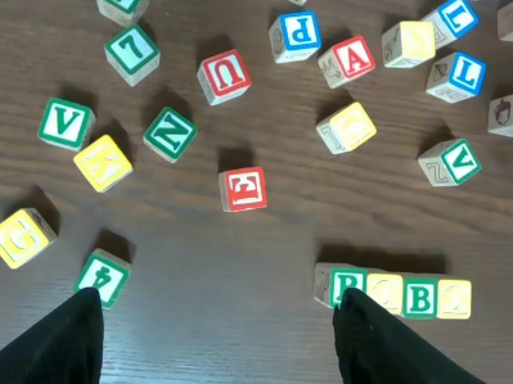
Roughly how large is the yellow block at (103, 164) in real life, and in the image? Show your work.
Actual span ≈ 3.2 cm
Edges: (89, 145), (117, 182)
Span in pixels = sqrt((117 - 89)^2 + (182 - 145)^2) = 46 px
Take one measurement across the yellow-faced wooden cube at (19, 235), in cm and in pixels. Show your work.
Actual span ≈ 3.0 cm
Edges: (7, 219), (35, 254)
Span in pixels = sqrt((35 - 7)^2 + (254 - 219)^2) = 45 px
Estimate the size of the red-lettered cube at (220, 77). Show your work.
Actual span ≈ 3.6 cm
Edges: (202, 85), (246, 68)
Span in pixels = sqrt((246 - 202)^2 + (85 - 68)^2) = 47 px
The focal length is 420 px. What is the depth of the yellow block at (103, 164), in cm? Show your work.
Distance from the camera = focal length * actual span / span in pixels = 420 * 3.2 / 46 = 29.2 cm
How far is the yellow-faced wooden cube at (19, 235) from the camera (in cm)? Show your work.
Distance from the camera = focal length * actual span / span in pixels = 420 * 3.0 / 45 = 28.0 cm
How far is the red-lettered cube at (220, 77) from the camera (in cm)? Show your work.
Distance from the camera = focal length * actual span / span in pixels = 420 * 3.6 / 47 = 32.2 cm
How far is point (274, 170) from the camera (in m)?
0.346
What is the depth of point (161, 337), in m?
0.320
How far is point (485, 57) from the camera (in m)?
0.389
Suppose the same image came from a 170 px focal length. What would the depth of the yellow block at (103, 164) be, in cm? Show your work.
Distance from the camera = focal length * actual span / span in pixels = 170 * 3.2 / 46 = 11.8 cm
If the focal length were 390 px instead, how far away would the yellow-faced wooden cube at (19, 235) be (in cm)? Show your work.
Distance from the camera = focal length * actual span / span in pixels = 390 * 3.0 / 45 = 26.0 cm
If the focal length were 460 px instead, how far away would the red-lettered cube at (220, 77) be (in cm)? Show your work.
Distance from the camera = focal length * actual span / span in pixels = 460 * 3.6 / 47 = 35.2 cm
